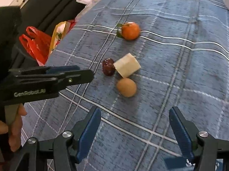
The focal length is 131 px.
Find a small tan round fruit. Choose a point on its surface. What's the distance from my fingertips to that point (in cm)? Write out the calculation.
Where the fingertips would meet: pixel (135, 110), depth ~ 12.9 cm
Small tan round fruit: pixel (125, 87), depth ~ 18.0 cm
Forward = object depth - fingertip depth = 18.0 - 12.9 = 5.1 cm
Right of the fingertips ~ -1.2 cm
Down from the fingertips ~ -1.9 cm
Straight-line distance = sqrt(forward**2 + right**2 + down**2) = sqrt(5.1**2 + (-1.2)**2 + (-1.9)**2) = 5.6 cm
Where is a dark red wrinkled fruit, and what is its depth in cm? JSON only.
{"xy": [108, 67], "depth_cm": 20.9}
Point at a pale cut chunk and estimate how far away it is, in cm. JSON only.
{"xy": [127, 65], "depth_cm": 18.6}
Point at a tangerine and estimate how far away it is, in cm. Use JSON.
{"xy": [130, 30], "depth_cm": 22.4}
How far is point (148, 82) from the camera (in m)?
0.19
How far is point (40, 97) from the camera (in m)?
0.10
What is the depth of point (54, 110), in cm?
21.7
